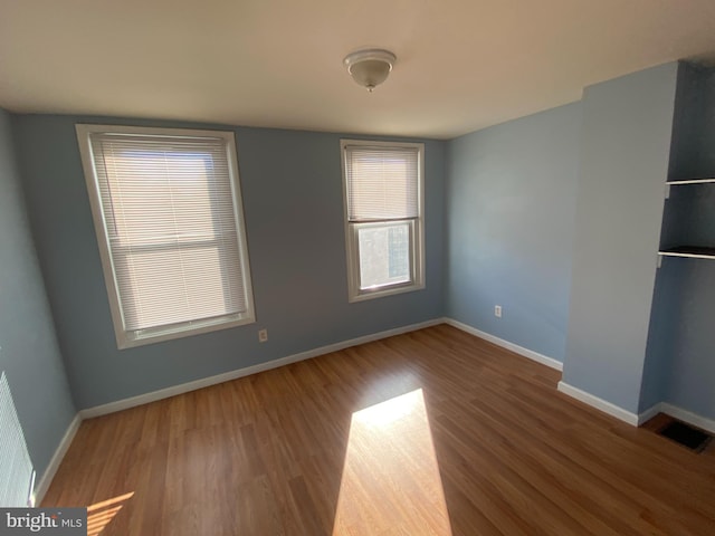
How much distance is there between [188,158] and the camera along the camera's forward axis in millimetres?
2512

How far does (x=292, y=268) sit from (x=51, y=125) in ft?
6.48

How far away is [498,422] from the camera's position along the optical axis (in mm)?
2141

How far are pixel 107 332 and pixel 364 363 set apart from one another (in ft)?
7.13

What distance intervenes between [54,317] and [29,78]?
1.57 meters

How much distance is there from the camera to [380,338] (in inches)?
142

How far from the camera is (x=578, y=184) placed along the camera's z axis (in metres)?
2.22

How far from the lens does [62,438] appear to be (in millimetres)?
2057

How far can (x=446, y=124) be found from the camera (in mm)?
2932

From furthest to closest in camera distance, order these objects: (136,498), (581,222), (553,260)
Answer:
(553,260), (581,222), (136,498)

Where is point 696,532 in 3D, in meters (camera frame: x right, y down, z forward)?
(1.52, 1.19, 1.38)

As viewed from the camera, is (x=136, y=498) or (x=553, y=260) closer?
(x=136, y=498)

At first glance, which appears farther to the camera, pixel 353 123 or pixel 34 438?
pixel 353 123

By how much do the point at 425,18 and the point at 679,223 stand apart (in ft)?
6.63

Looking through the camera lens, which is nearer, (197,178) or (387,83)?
(387,83)

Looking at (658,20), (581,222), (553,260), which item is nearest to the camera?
(658,20)

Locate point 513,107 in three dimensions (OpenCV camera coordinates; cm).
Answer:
(127, -130, 250)

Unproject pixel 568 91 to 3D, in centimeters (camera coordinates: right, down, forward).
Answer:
(147, -124, 215)

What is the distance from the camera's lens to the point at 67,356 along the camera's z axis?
230cm

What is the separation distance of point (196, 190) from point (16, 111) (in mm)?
1091

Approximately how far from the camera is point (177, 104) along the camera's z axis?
6.78 feet

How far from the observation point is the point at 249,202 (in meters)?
2.74

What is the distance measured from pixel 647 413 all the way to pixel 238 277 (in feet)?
10.8
